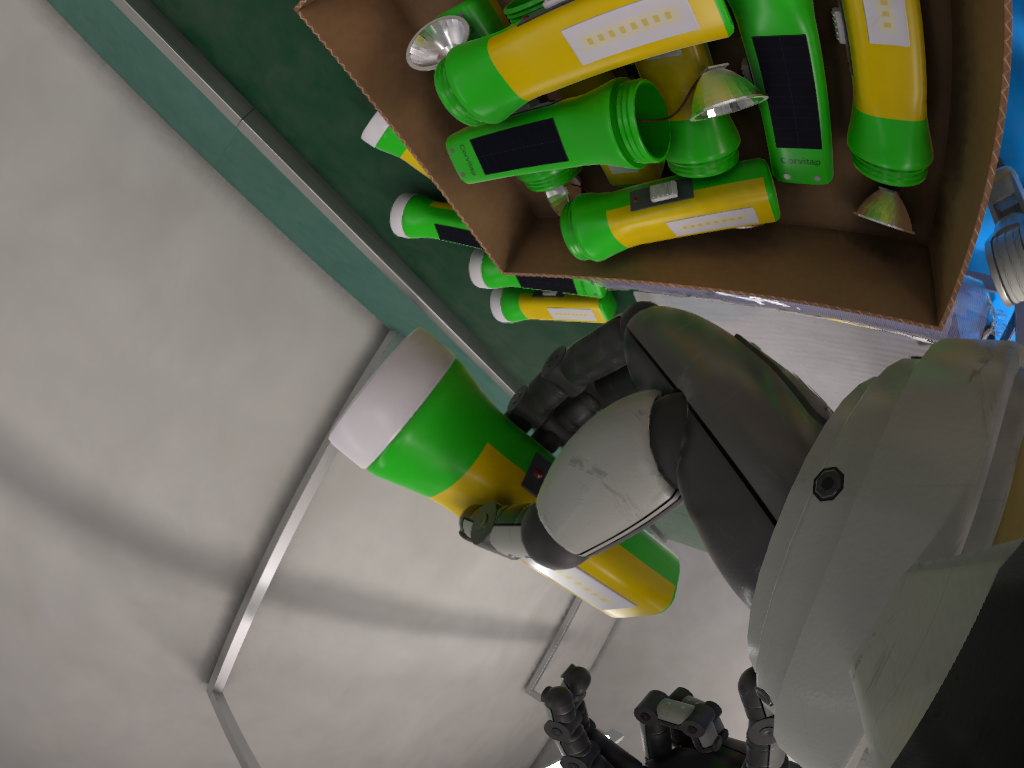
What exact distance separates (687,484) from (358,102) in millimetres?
438

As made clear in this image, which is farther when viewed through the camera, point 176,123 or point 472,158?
point 176,123

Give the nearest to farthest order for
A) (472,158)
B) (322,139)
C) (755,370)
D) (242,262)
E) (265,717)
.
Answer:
(755,370), (472,158), (322,139), (242,262), (265,717)

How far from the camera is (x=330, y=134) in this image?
40.2 cm

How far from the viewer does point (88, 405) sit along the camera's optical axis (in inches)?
19.76

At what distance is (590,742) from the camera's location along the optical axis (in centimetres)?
13.5

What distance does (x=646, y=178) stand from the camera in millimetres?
246

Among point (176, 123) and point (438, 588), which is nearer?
point (176, 123)

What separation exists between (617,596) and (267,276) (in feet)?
2.774

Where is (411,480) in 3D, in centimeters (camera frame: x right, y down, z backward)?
(-3.2, 3.1, -13.2)

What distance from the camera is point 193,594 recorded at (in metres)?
0.679

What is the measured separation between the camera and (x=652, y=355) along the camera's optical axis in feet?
0.295

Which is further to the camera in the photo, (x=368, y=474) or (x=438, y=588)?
(x=438, y=588)

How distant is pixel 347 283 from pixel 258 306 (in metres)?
0.190

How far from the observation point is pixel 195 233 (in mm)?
612

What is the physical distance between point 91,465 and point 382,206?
712mm

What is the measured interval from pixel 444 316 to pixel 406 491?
1.937 feet

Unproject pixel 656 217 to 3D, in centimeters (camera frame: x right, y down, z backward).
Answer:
(8.7, -10.0, -23.7)

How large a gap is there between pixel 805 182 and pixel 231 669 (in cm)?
124.3

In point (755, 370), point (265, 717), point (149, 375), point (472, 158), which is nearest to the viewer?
point (755, 370)

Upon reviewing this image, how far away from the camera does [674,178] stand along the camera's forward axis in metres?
0.227

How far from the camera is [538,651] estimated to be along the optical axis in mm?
1847

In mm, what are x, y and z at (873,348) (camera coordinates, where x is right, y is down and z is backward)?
(323, -32, -290)
